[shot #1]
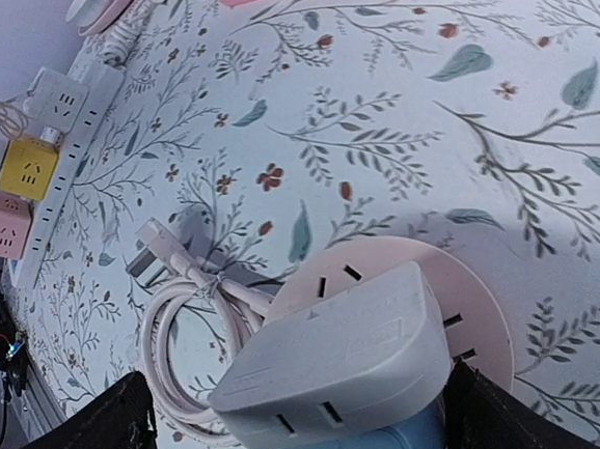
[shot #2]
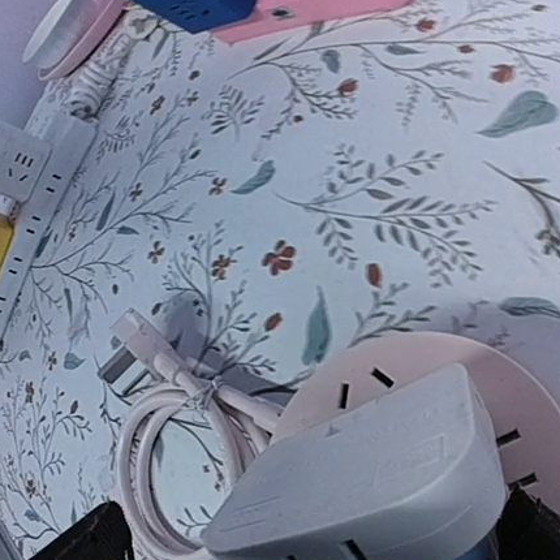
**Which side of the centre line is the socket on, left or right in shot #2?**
left

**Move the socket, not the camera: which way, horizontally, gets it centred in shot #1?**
right

